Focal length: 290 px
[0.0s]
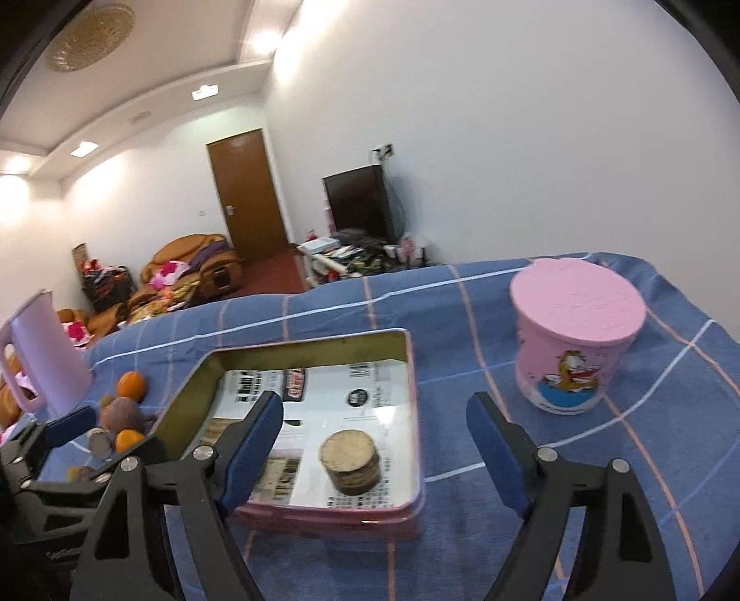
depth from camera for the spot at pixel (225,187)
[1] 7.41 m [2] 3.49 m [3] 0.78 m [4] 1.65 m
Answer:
2
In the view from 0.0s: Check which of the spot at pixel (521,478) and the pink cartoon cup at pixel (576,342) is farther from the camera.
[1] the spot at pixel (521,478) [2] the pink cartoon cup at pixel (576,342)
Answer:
2
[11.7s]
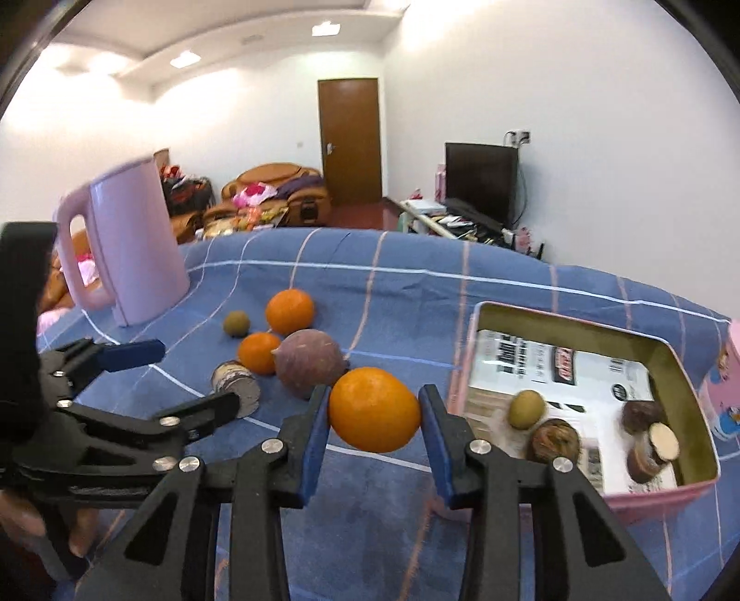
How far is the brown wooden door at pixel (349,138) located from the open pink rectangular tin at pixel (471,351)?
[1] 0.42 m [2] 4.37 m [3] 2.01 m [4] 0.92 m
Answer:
2
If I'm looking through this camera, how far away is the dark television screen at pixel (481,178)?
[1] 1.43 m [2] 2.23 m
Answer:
1
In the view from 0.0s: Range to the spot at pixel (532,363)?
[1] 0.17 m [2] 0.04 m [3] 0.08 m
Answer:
1
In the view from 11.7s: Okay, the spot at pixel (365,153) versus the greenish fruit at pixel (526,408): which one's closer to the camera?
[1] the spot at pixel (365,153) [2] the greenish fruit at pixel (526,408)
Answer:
2
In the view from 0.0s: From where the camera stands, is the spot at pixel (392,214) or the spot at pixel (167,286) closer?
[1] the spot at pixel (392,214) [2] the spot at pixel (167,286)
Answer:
1
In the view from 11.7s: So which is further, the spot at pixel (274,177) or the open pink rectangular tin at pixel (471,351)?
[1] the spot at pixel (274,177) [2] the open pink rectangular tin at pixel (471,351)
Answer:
1
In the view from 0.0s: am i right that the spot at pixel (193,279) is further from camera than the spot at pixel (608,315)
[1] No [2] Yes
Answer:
2
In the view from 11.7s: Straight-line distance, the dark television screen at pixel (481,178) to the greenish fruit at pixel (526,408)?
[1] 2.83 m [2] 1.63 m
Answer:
2
